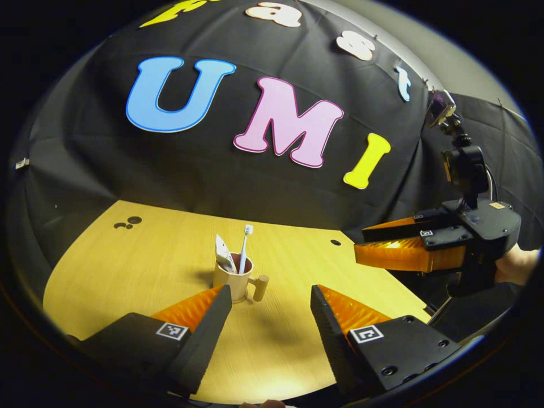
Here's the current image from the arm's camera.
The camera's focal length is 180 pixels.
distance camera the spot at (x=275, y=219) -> 78.6cm
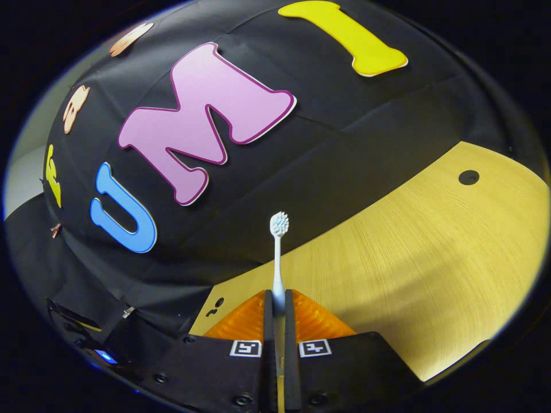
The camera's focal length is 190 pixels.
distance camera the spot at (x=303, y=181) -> 37.0cm
